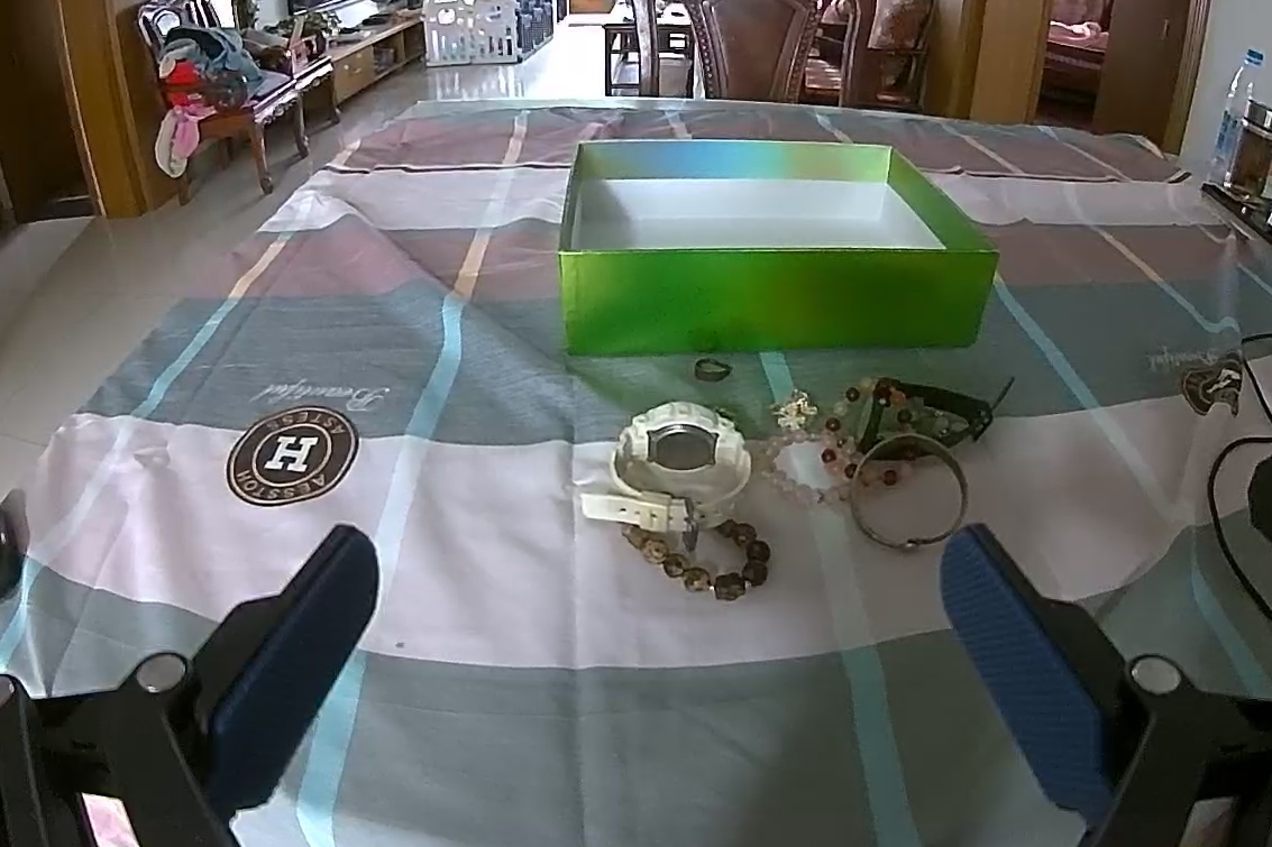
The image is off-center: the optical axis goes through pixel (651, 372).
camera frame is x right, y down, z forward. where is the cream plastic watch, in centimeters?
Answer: (1.0, 6.2, 33.4)
